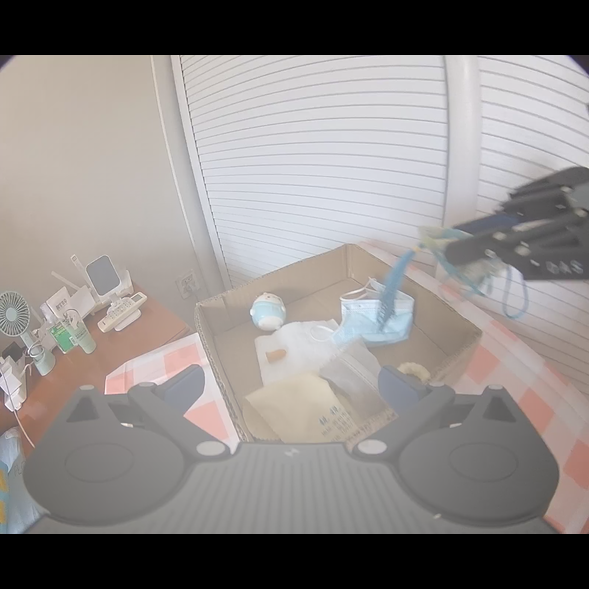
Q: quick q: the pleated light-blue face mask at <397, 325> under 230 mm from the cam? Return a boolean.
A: false
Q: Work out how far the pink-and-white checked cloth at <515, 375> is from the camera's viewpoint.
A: Estimated at 258 mm.
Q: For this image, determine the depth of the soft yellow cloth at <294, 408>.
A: Maybe 255 mm.
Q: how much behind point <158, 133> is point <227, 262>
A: by 322 mm
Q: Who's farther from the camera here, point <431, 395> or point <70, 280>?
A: I think point <70, 280>.
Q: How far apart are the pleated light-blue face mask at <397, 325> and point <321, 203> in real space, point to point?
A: My estimate is 371 mm.
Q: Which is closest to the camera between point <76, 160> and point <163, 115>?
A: Point <76, 160>, it seems.
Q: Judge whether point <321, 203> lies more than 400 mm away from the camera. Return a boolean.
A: true
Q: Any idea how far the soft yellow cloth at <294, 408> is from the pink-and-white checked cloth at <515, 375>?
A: ~288 mm
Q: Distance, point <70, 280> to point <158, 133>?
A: Best guess: 519 mm.
